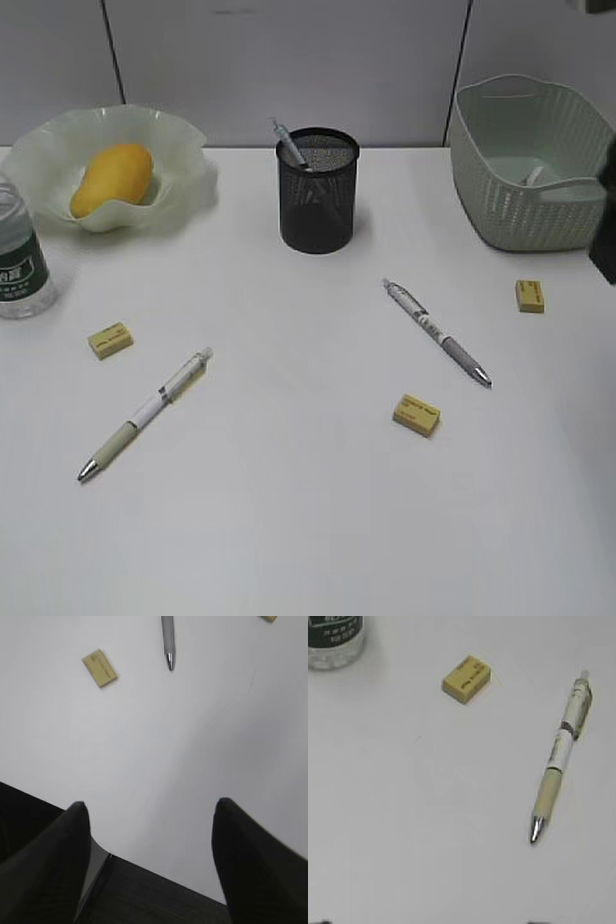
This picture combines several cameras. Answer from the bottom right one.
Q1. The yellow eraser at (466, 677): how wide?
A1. My estimate is 0.023 metres.

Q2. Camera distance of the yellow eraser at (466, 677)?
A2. Around 0.432 metres.

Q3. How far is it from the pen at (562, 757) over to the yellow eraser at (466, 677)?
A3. ~0.089 metres

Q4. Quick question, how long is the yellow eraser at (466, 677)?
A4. Best guess, 0.035 metres.

